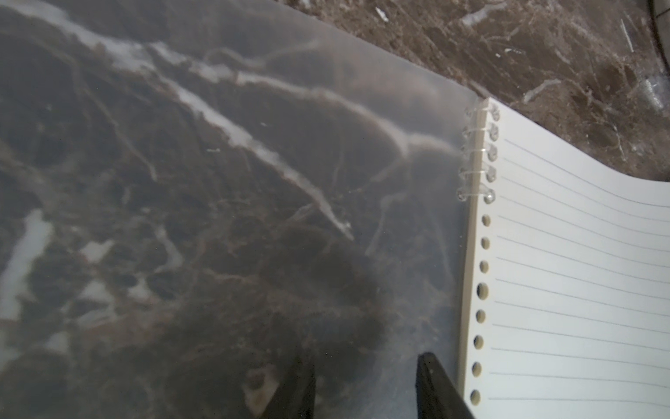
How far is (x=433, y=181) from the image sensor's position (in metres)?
0.128

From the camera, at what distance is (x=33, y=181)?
0.088 m

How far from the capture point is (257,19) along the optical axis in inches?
4.49

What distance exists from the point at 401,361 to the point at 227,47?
0.413 feet

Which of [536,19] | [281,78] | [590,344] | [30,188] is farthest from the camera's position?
[536,19]

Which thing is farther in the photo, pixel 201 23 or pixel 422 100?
pixel 422 100

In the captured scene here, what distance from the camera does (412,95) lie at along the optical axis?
0.131 meters

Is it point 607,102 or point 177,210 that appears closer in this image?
point 177,210

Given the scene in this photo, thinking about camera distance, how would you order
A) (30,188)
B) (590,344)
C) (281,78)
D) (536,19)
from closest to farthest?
(30,188) → (281,78) → (590,344) → (536,19)

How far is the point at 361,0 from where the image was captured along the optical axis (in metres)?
0.131

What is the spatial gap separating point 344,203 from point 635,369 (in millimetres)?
190

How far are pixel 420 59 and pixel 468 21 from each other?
4.4 cm

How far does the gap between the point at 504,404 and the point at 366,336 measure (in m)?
0.070

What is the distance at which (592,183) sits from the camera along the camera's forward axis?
164 mm

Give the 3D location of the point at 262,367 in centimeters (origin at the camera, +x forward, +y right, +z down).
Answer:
(9.8, -2.2, 4.7)

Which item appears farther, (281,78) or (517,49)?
(517,49)

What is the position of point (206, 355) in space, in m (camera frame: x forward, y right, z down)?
(0.094, -0.038, 0.041)

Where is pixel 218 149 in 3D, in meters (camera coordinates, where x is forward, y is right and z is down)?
(0.103, -0.039, -0.019)

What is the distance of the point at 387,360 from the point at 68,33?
0.469ft

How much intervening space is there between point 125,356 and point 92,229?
0.113 feet

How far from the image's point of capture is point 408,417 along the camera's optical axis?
10.9cm

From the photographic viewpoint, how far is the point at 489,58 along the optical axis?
5.99 inches

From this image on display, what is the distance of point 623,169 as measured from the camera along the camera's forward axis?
178mm
